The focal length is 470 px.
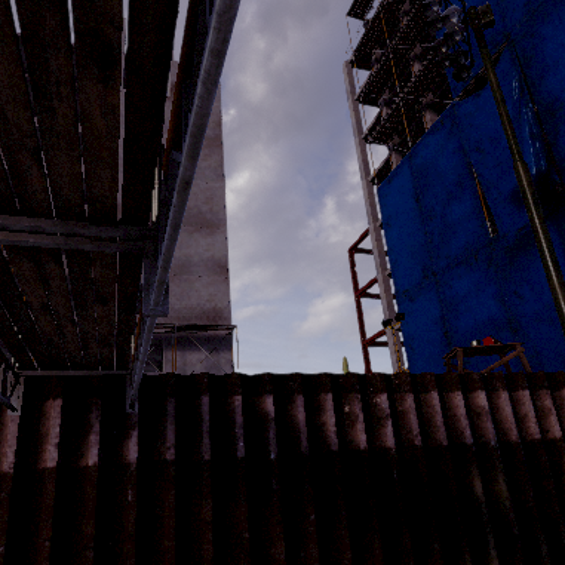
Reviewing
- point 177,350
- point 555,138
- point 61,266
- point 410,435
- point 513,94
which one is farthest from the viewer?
point 177,350

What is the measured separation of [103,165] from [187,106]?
2.83 feet

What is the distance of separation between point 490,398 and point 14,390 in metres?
7.78

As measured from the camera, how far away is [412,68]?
3165cm

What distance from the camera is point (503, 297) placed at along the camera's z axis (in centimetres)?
2098

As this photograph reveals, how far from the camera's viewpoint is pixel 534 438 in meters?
8.53

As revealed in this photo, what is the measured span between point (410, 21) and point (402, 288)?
53.7ft

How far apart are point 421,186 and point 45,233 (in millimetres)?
26392

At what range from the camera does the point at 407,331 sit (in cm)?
2759

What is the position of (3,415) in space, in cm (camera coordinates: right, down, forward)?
(-366, 176, 604)

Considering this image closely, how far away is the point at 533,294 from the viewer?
768 inches

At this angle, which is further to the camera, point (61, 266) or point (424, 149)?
point (424, 149)

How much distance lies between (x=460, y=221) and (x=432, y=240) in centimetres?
228

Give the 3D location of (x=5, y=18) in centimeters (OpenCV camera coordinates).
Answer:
(-100, -94, 172)

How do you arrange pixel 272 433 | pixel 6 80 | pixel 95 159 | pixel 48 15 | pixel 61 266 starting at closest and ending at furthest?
1. pixel 48 15
2. pixel 6 80
3. pixel 95 159
4. pixel 61 266
5. pixel 272 433

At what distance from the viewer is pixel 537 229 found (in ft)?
39.4

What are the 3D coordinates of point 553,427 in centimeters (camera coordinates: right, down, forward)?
(498, 269, 876)

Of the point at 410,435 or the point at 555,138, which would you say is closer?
the point at 410,435

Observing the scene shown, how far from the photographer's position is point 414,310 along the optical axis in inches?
1065

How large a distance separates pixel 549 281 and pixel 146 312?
1124 cm

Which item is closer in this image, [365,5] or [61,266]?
[61,266]

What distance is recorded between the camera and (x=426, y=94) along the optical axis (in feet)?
98.7

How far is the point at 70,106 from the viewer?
2105 mm
